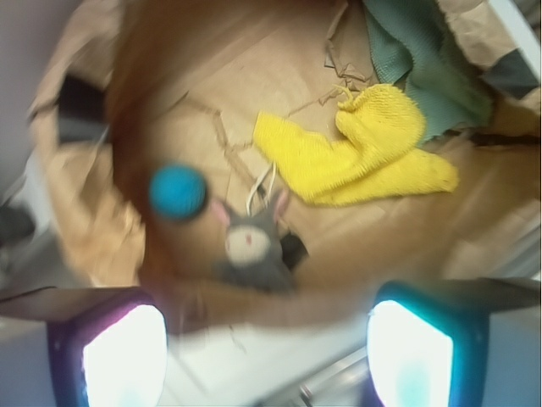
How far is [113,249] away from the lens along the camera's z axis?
0.434ft

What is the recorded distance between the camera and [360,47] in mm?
196

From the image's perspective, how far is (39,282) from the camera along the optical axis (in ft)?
0.78

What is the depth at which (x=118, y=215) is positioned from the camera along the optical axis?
13.6 centimetres

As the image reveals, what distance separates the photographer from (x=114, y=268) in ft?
0.43

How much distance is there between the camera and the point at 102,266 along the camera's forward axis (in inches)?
5.19

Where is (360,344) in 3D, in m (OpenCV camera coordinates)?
(0.079, 0.106, 0.210)

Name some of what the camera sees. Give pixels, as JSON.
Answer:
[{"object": "blue ball", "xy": [179, 192]}, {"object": "brown paper bag", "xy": [85, 213]}, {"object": "gray animal", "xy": [251, 246]}, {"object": "yellow cloth", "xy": [364, 156]}, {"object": "green cloth", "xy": [415, 59]}]

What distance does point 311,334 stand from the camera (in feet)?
0.70

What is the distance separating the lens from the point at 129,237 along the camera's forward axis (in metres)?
0.14

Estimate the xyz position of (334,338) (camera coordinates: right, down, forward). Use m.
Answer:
(0.060, 0.101, 0.211)
